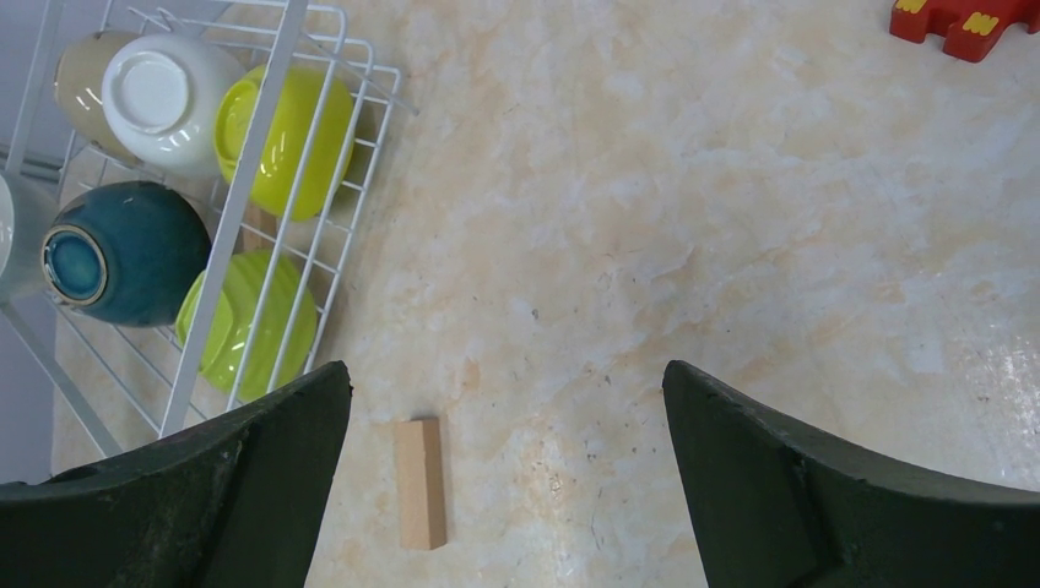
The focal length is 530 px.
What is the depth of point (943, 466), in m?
0.20
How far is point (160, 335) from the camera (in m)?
0.54
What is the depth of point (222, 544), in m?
0.08
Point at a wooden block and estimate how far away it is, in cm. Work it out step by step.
Pixel: (417, 434)
Edges: (416, 421), (424, 549)
Size in the image = sqrt((424 - 416)^2 + (549 - 421)^2) = 128 px
True size ≈ 7.4 cm
Distance from the camera = focal length * true size / size in the image = 530 * 7.4 / 128 = 30.6 cm
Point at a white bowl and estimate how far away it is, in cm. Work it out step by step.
Pixel: (171, 74)
Edges: (151, 163), (183, 37)
Size in the image = sqrt((183 - 151)^2 + (163 - 37)^2) = 130 px
True size ≈ 9.6 cm
Distance from the camera = focal length * true size / size in the image = 530 * 9.6 / 130 = 39.1 cm
